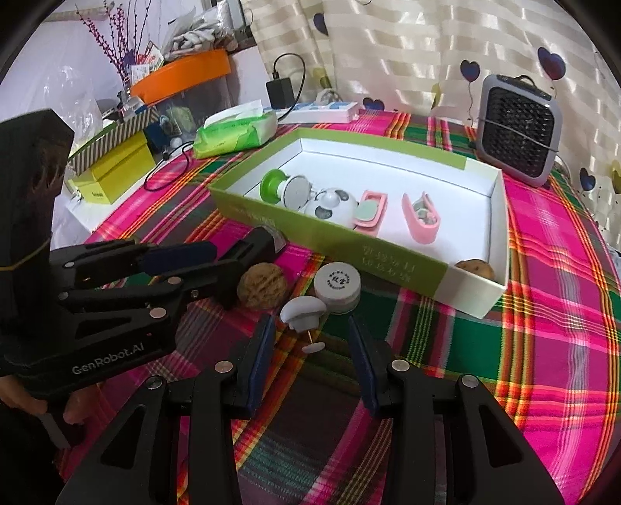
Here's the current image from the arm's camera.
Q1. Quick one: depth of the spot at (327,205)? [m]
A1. The camera is 0.176 m from the spot at (327,205).

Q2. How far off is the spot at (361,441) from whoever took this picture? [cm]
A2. The camera is 9.1 cm from the spot at (361,441).

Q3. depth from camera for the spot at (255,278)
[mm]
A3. Around 136 mm.

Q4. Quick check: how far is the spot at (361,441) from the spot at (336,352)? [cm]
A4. About 5.2 cm, straight-line.

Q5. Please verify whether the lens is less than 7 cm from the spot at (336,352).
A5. No

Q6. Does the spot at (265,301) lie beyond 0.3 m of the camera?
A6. No

